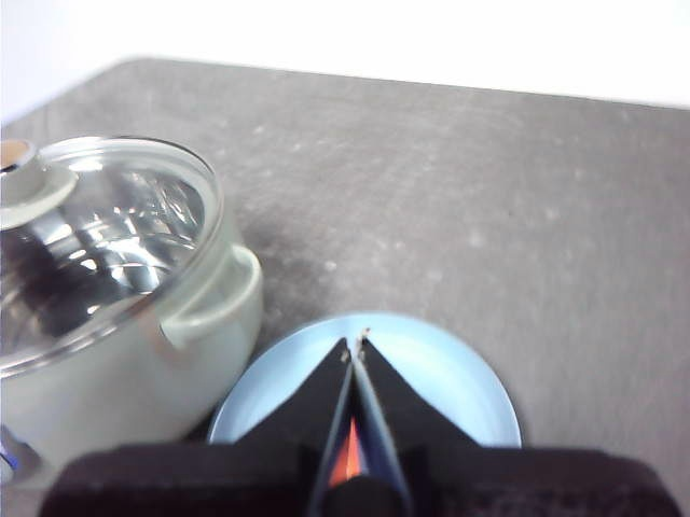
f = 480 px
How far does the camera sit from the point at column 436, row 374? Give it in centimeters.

Around 36.7 centimeters.

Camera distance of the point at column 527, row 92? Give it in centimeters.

Around 69.6 centimeters.

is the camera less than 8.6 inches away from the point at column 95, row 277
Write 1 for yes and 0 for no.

0

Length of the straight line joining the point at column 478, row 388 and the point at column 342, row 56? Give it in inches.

Around 24.4 inches.

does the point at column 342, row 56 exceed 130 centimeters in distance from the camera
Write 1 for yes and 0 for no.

0

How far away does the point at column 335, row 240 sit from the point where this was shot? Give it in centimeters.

Around 50.0 centimeters.

